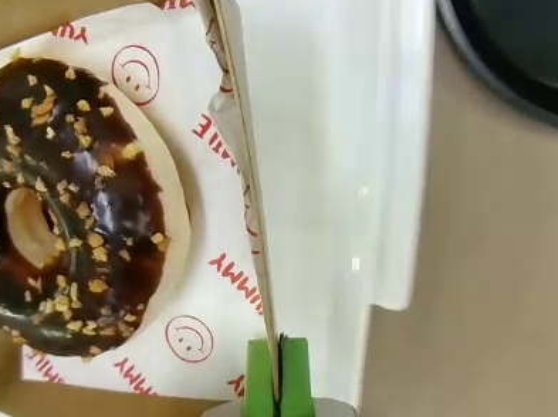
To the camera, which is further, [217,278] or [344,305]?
[344,305]

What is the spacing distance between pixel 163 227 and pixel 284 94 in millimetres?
99

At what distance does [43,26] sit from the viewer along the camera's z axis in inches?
5.22

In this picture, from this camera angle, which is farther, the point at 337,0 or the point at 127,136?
the point at 337,0

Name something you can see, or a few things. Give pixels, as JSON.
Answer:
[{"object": "brown cardboard holder", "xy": [237, 101]}]

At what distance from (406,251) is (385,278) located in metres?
0.014

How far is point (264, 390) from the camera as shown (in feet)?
0.378

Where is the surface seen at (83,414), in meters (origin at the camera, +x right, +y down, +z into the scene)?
(-0.069, 0.074, 0.163)

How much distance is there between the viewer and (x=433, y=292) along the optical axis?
0.217 m

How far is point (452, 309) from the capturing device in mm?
217

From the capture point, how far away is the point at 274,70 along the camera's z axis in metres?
0.205

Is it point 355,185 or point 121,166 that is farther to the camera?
point 355,185

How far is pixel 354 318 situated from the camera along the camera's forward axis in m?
0.220

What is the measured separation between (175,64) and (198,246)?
0.052 metres

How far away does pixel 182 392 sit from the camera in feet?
0.530

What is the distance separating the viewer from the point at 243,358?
0.153 meters

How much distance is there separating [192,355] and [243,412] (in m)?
0.050

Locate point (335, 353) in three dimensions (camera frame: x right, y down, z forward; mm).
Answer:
(27, 67, 231)
